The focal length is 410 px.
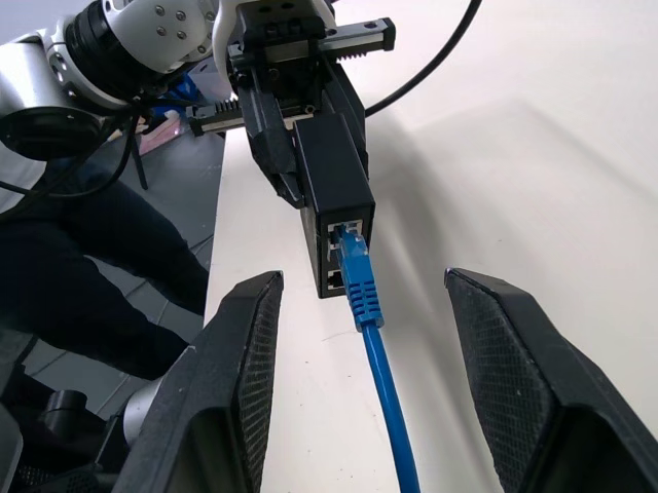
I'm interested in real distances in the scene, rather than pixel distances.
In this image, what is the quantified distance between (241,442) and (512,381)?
46 millimetres

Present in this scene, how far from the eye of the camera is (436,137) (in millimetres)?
303

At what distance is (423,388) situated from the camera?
0.196 metres

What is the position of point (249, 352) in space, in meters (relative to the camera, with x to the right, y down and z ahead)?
(-0.012, 0.018, 0.067)

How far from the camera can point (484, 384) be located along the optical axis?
3.17 inches

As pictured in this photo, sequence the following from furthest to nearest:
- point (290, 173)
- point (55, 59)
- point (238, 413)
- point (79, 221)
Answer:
point (79, 221), point (55, 59), point (290, 173), point (238, 413)

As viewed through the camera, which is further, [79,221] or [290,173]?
[79,221]

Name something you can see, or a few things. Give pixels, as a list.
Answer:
- blue Ethernet cable (365, 308)

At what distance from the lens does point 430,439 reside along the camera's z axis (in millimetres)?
181

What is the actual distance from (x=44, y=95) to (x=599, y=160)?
1.117ft

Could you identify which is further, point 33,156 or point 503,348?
point 33,156

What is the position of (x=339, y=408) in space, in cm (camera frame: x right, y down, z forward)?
(0.8, 8.2, 20.4)

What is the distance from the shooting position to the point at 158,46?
231mm

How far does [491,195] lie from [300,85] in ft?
0.468

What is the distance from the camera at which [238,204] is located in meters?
0.340

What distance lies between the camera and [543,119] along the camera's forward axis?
278 millimetres

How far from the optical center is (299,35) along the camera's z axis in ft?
0.527
